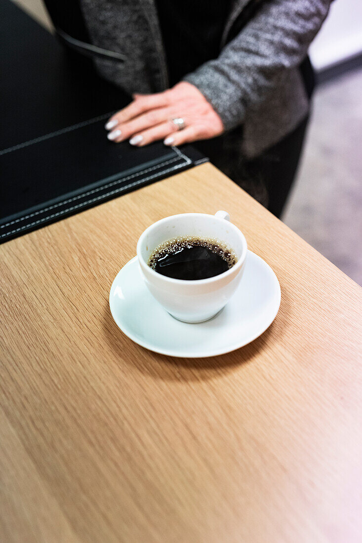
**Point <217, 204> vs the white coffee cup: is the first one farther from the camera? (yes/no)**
Yes

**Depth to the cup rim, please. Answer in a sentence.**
Its depth is about 0.509 meters.

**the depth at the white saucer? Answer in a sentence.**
It's 0.549 meters away.

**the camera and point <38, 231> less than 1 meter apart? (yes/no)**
Yes

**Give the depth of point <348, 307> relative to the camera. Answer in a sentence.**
I'd say 0.573 meters.

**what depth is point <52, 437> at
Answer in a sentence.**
That's 0.503 meters.

